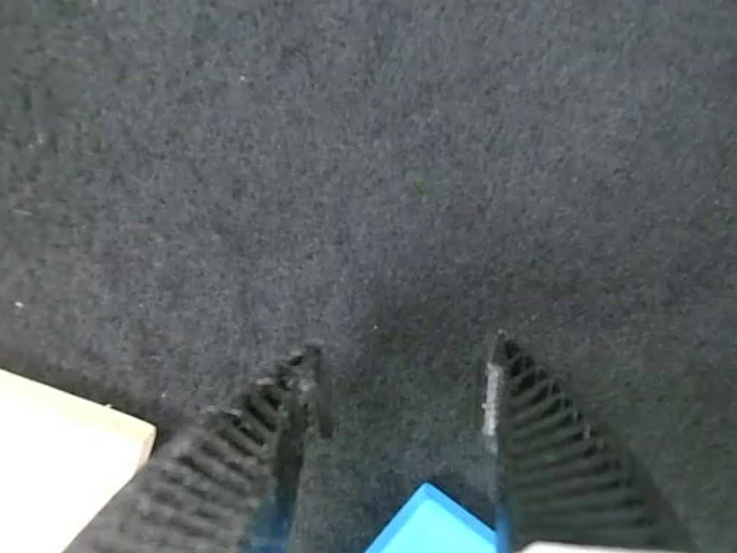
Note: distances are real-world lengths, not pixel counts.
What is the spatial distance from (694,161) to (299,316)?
82 mm

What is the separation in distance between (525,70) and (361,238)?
44 millimetres

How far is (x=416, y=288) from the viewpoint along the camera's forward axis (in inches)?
5.18

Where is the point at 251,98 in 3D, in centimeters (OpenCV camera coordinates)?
(-2.2, -3.3, 12.7)

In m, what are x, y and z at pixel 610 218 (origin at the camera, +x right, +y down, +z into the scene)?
(0.047, -0.011, 0.127)

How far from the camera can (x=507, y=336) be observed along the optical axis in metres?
0.132

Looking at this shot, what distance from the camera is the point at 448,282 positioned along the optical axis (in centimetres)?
13.1

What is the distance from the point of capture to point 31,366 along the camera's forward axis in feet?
0.454

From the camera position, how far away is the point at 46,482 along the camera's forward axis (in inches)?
5.57

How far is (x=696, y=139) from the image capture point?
4.88 inches

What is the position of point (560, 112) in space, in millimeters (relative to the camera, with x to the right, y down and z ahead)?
(36, -31, 124)

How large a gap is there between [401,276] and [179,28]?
62 mm

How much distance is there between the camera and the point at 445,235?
130 mm

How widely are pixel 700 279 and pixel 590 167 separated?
0.032 m

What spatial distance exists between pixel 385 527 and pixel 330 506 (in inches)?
0.49

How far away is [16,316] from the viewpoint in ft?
0.449

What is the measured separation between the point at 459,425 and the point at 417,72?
0.070 metres

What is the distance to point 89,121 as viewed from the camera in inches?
5.08
